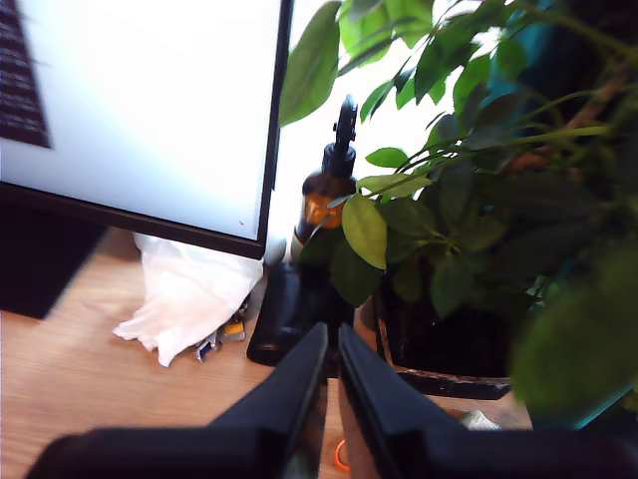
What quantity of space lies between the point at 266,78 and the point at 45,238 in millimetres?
342

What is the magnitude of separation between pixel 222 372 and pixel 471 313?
24.7 cm

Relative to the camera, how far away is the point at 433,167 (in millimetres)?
300

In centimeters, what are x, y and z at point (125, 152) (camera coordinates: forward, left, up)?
(31.5, 13.8, 6.0)

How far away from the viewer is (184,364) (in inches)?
16.04

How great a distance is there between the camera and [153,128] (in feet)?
0.983

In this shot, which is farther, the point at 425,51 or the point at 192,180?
the point at 425,51

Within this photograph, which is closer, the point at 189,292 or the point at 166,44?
the point at 166,44

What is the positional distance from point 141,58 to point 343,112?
176 millimetres

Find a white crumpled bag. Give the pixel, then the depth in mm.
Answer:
(190,290), 414 mm

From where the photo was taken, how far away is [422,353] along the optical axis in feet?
1.357

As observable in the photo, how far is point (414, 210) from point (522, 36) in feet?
0.738

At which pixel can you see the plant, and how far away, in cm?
(470, 201), 28.0 cm

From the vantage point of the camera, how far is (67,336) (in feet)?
1.340

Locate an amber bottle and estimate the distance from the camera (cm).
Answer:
[325,195], 42.5 cm

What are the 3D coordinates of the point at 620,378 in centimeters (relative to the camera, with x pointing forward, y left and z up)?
(11.5, -7.5, -3.5)

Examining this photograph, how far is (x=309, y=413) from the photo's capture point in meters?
0.092

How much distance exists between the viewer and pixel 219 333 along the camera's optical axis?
0.431 m

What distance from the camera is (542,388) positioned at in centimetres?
13.2

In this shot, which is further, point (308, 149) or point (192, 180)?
point (308, 149)
